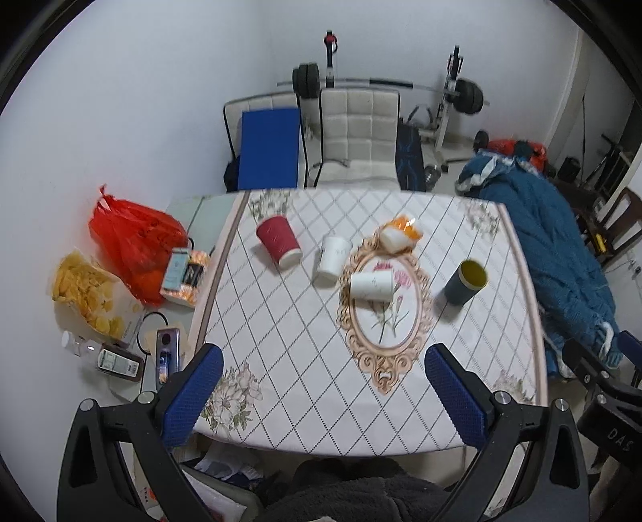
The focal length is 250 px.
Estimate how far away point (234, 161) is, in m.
1.195
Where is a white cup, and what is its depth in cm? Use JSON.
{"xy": [335, 252], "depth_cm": 53.4}
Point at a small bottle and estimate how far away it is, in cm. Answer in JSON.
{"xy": [130, 365], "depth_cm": 42.9}
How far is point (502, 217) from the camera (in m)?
0.640
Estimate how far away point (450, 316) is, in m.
0.504
